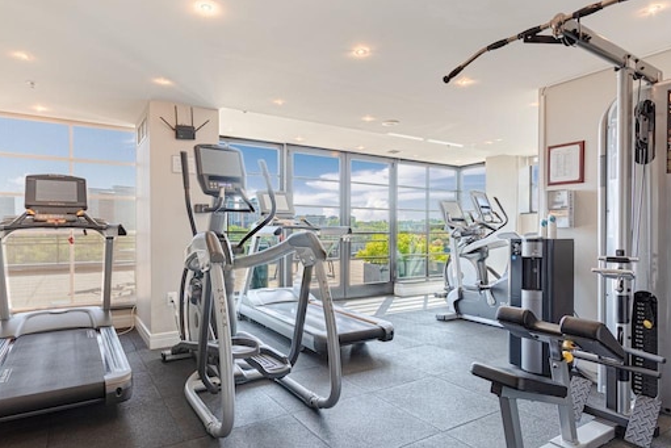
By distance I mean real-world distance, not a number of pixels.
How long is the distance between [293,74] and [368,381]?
9.28 ft

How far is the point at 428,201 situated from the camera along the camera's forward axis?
9079 millimetres

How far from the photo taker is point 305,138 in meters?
6.60

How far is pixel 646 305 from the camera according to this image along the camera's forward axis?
2.78 m

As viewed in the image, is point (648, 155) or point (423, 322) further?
point (423, 322)

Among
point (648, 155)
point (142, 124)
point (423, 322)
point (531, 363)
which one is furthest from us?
point (423, 322)

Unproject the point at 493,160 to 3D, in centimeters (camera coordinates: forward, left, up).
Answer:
(837, -314, 126)

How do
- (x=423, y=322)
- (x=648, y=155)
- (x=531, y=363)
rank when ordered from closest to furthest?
(x=648, y=155) < (x=531, y=363) < (x=423, y=322)

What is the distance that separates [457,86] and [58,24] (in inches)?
136

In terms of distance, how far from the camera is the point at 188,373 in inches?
140

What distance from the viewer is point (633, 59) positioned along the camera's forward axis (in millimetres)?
2665

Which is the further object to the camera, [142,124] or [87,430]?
[142,124]

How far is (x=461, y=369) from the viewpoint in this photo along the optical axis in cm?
381

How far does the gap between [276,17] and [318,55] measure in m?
0.68

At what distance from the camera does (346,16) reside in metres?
2.75

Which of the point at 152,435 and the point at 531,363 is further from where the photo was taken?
the point at 531,363

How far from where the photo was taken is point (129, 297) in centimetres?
534

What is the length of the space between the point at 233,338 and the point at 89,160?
3629 millimetres

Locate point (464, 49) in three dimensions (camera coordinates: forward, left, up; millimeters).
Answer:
(3299, -1004, 1374)

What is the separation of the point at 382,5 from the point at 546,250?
243 centimetres

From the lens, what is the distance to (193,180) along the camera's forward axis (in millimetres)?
4371

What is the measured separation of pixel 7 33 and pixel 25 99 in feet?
5.50

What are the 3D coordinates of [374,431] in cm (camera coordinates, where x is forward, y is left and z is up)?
(257, -25, -133)
